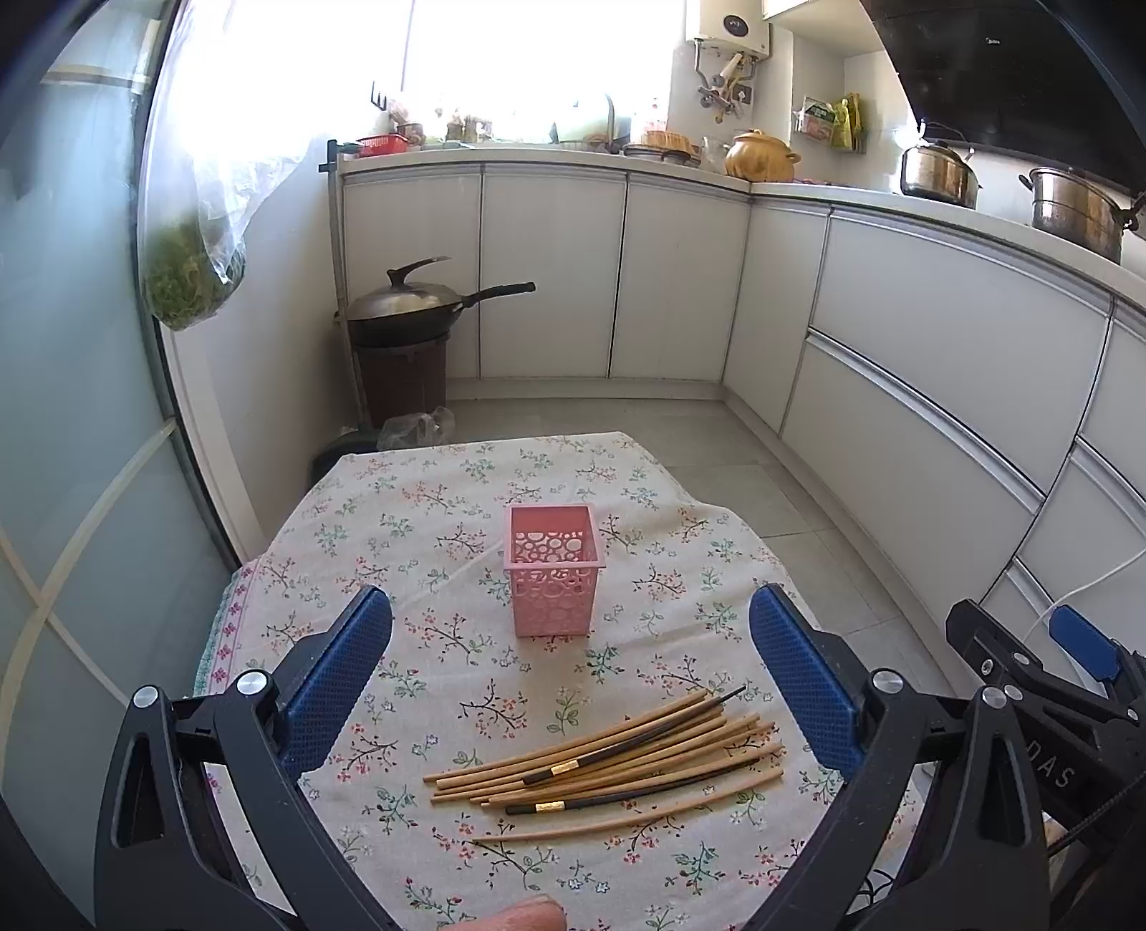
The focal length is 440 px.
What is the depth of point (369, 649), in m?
0.10
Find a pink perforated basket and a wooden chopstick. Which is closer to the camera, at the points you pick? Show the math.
Pink perforated basket: at (555, 551), depth ≈ 40.1 cm
Wooden chopstick: at (702, 693), depth ≈ 33.2 cm
Depths: 33.2 < 40.1
Answer: wooden chopstick
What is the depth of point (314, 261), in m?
0.86
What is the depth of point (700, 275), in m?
1.24
